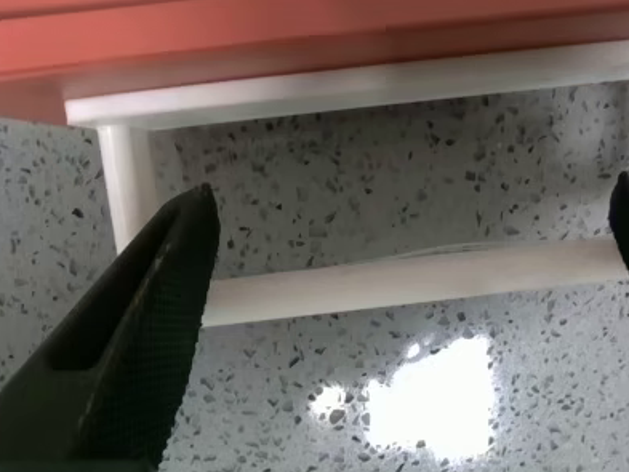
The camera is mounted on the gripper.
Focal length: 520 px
additional distance the surface at column 368, row 146 beyond the surface at column 138, row 175 - 3.6cm.
the surface at column 445, row 303 ↔ the handle at column 418, row 279 distance - 4.9cm.
depth of the handle at column 418, row 279 - 12.0cm.
